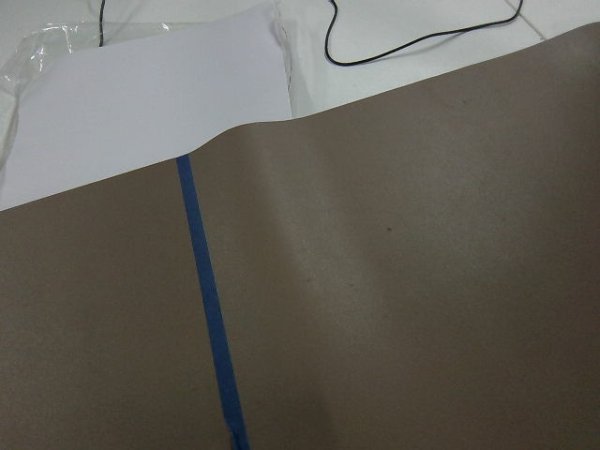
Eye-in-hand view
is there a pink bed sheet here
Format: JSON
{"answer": false}
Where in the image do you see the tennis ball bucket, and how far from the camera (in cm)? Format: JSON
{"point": null, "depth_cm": null}
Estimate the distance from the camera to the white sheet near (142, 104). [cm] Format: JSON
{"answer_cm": 50.9}
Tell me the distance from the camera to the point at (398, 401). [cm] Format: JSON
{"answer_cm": 22.8}
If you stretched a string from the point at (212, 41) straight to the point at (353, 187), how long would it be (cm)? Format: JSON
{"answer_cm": 35.4}
